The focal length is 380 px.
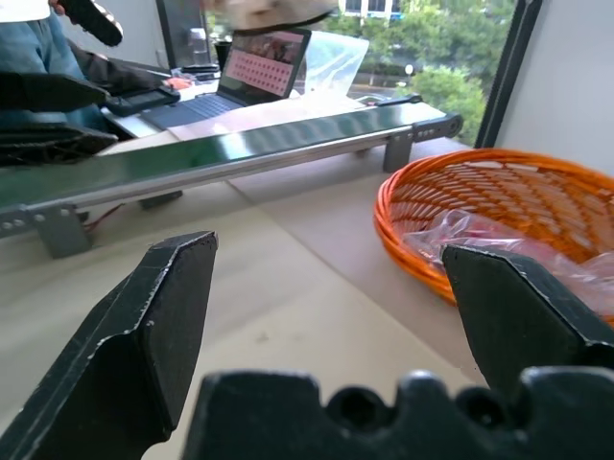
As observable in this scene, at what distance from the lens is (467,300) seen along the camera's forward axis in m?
0.093

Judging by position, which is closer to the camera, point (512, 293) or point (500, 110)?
point (512, 293)

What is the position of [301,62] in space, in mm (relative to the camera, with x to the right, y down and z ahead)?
(-5, -394, 885)

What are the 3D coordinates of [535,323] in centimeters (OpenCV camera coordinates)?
(4.2, 1.7, 6.8)

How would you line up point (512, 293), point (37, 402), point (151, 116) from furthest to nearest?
point (151, 116), point (512, 293), point (37, 402)

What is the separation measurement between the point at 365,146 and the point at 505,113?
0.590 m

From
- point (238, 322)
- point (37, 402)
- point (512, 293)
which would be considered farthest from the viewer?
point (238, 322)

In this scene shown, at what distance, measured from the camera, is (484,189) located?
1.479 feet

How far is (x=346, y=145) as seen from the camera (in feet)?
1.651

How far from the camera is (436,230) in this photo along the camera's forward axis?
33.7cm

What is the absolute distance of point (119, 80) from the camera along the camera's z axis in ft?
3.319

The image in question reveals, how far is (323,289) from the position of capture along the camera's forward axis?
1.223ft

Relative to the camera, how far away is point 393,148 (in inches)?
21.24

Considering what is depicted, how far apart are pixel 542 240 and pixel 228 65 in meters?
0.904

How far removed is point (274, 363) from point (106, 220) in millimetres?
286

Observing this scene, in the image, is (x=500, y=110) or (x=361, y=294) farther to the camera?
(x=500, y=110)

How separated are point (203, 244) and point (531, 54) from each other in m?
0.999

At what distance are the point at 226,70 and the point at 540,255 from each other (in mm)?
958

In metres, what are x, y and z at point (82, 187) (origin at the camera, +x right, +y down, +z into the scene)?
(-0.227, -0.045, 0.389)

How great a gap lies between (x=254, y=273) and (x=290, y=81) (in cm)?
64.5

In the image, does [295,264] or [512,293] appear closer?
[512,293]

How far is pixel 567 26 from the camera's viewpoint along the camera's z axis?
2.525 ft

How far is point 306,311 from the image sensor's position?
0.349m
